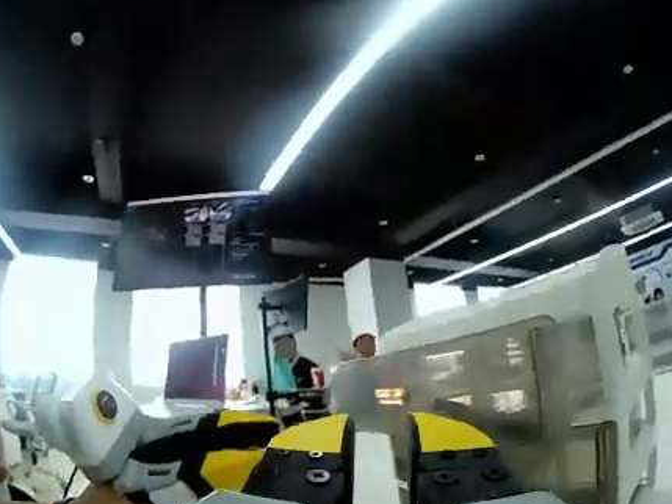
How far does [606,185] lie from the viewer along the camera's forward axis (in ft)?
10.076

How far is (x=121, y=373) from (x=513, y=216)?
5.602 meters

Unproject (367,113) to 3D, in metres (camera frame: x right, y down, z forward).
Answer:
(0.227, -1.118, 2.493)

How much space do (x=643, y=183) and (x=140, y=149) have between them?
19.124ft

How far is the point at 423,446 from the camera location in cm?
8.2

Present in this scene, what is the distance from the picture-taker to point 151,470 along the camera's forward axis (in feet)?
0.555

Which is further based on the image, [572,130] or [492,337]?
[572,130]

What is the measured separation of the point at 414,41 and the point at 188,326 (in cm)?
418.6

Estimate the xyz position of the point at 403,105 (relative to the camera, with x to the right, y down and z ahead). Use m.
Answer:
(0.505, -1.171, 2.409)

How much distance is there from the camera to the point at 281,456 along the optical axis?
7.3 centimetres

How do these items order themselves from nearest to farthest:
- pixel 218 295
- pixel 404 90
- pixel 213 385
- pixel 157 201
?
1. pixel 213 385
2. pixel 157 201
3. pixel 404 90
4. pixel 218 295

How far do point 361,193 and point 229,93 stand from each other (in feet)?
5.777

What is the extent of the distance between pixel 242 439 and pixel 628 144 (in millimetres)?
4095

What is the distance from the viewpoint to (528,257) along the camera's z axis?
481.6cm

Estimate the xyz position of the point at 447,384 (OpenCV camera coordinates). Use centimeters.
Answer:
(5.9, 7.2, 16.2)

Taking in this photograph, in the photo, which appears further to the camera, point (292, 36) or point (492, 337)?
point (292, 36)

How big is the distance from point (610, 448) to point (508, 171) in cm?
351.4

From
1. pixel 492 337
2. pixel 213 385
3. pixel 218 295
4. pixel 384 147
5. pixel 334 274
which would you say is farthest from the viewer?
pixel 334 274

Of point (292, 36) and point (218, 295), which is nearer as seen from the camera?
point (292, 36)

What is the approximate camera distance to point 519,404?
122 mm

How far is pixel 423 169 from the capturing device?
312.3cm

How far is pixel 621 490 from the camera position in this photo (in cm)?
9.8

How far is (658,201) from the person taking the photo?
120.77 inches
